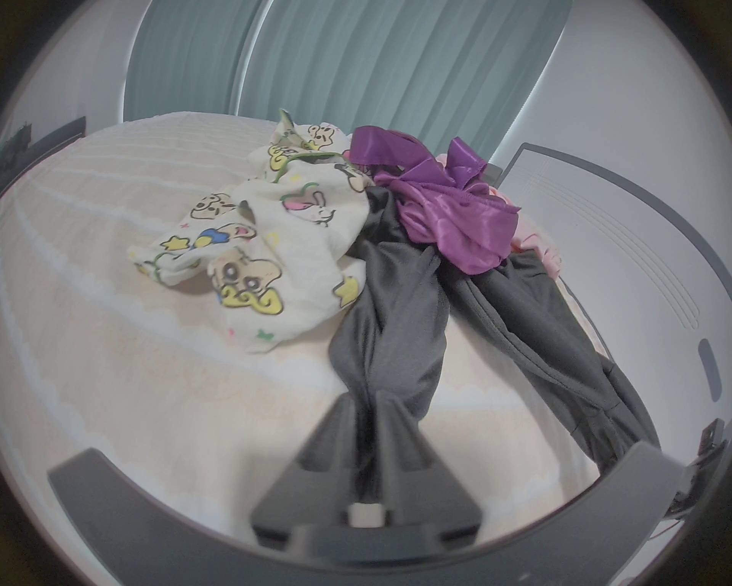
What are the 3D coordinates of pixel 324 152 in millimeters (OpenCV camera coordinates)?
(-38, -127, 154)

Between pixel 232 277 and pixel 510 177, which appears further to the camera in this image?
pixel 510 177

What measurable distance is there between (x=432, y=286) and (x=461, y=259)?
0.030 m

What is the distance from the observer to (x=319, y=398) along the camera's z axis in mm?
90

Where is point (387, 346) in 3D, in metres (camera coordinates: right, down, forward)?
(0.011, 0.027, 0.097)

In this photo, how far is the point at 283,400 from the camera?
0.083m

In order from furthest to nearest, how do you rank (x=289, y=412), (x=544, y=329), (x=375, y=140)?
(x=375, y=140) → (x=544, y=329) → (x=289, y=412)

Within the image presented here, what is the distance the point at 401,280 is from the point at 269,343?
8.9 centimetres

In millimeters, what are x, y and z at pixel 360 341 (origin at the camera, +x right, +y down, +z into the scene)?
(-3, 25, 99)

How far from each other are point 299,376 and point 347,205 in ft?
0.366

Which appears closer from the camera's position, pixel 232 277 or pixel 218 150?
pixel 232 277

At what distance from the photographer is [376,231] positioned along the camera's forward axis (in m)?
0.152

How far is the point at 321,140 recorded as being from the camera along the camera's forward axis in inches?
7.19

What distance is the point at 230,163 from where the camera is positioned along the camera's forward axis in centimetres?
23.9

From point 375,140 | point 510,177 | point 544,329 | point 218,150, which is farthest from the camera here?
point 510,177

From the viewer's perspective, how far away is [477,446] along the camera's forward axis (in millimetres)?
95

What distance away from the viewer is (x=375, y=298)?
4.62 inches

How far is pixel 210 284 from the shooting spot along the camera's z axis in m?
0.104

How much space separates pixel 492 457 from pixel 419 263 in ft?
0.470

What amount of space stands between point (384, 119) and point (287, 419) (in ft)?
4.853

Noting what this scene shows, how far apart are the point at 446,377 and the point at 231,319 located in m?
0.135

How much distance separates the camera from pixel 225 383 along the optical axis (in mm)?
76

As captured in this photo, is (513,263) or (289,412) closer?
(289,412)
